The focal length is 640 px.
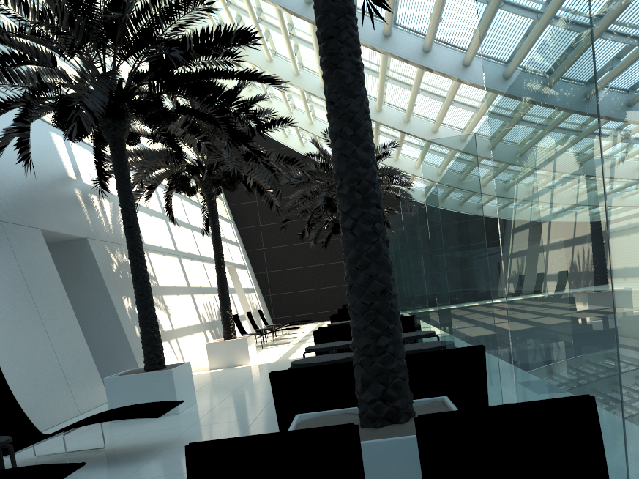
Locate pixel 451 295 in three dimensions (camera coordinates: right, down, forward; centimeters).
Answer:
(122, 51, 588)

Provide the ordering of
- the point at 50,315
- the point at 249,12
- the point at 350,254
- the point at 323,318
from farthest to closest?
the point at 323,318 > the point at 249,12 > the point at 50,315 > the point at 350,254

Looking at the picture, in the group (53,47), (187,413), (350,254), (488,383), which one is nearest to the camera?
(350,254)

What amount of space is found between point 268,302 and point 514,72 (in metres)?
31.5

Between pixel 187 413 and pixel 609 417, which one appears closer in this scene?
pixel 609 417

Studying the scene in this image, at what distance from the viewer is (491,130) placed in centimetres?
313

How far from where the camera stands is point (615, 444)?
9.77 ft

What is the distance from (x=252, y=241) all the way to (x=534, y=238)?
3169 centimetres

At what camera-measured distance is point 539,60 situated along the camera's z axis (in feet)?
10.3

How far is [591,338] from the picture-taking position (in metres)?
3.03

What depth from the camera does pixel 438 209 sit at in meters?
5.95

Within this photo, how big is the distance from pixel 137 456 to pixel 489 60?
5151 mm

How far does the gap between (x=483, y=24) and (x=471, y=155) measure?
2.87 m

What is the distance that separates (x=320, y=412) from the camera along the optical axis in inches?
159

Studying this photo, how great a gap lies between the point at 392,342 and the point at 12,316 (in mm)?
7727

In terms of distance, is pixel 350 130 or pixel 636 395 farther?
pixel 350 130

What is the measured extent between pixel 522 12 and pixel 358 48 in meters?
0.94

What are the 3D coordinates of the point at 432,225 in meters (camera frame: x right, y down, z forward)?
(1.03, -0.12, 5.95)

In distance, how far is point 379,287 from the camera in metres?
3.57

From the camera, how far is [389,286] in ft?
11.8

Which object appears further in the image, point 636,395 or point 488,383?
point 488,383

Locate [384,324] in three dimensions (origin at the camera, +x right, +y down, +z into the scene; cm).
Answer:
(37, 47, 355)

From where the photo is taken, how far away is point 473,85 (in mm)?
15545
